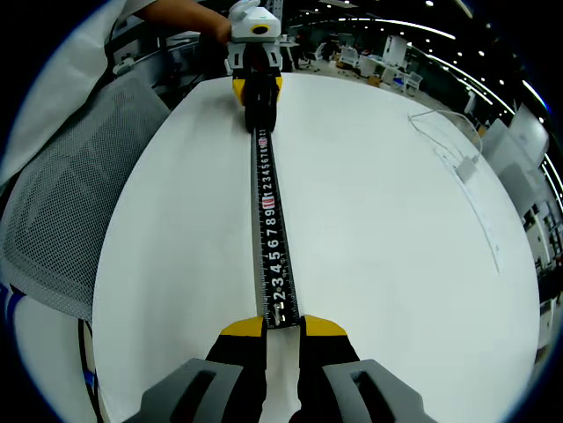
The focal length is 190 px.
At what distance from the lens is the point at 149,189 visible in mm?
175

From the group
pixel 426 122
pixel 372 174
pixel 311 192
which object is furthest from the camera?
pixel 426 122

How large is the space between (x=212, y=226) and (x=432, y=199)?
0.271m

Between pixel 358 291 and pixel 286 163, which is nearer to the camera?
pixel 358 291

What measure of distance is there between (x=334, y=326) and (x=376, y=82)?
180.64 inches

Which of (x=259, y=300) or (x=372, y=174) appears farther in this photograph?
(x=372, y=174)

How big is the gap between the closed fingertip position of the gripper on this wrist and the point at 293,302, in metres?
0.010

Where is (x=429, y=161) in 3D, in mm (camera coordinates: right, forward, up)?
(258, 242, 111)

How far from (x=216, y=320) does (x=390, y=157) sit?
0.941 feet

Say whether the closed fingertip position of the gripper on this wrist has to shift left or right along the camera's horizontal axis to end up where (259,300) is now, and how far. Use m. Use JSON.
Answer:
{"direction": "left", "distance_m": 0.022}

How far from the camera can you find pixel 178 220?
0.157 meters

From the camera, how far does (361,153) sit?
224mm

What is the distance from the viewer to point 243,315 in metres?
0.121

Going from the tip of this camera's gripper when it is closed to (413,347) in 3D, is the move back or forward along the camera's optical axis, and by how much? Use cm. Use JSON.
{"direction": "back", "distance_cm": 1.9}

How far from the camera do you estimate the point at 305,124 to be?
25.1 centimetres

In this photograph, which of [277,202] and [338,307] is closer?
[338,307]

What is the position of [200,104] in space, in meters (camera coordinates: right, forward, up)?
(-0.177, 0.304, 0.252)

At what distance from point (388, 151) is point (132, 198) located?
357 mm

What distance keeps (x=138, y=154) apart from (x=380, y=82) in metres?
4.712

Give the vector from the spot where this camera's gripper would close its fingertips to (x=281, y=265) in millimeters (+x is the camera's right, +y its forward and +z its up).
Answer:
(-6, 10, 31)

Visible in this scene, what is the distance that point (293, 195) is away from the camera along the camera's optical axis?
0.179m

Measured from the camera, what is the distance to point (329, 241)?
0.156 m

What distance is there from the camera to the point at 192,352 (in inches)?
4.00

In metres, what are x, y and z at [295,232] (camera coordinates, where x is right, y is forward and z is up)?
(0.009, 0.159, -0.007)

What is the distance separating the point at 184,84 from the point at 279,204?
47.80 inches

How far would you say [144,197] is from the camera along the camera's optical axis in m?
0.169

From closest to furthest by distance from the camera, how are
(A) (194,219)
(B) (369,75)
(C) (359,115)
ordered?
(A) (194,219)
(C) (359,115)
(B) (369,75)
